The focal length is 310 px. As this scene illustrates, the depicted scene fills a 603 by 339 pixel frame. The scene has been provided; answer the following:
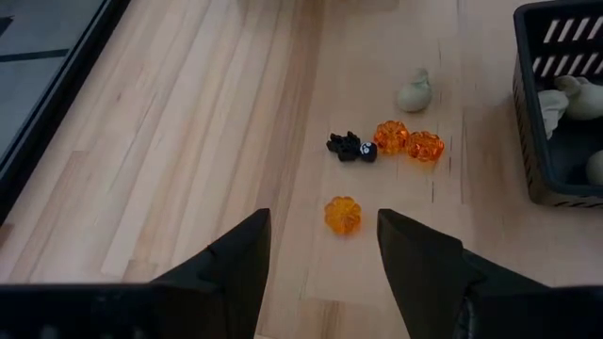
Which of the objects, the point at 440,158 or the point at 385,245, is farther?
the point at 440,158

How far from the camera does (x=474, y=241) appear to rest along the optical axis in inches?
6.74

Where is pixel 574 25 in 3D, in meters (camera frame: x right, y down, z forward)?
(0.150, -0.081, 0.167)

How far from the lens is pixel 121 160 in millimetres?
272

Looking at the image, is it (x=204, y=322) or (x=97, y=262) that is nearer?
(x=204, y=322)

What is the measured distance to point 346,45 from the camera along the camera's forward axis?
26.3 cm

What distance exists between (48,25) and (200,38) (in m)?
2.837

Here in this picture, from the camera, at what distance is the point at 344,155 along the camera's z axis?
208 millimetres

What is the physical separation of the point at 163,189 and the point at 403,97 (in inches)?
7.78

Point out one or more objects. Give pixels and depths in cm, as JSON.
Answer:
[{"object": "lone pumpkin", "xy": [343, 216], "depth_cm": 18.6}]

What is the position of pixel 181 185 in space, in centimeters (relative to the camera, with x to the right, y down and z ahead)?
(-9.7, 1.0, 24.3)

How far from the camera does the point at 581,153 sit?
0.175 metres

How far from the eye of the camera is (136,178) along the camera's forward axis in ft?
0.848

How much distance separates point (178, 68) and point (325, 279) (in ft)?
0.836

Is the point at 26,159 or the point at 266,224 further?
the point at 26,159

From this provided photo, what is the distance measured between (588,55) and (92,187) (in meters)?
0.374

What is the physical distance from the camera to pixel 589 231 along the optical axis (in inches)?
6.27

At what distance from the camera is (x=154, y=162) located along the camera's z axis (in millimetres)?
261
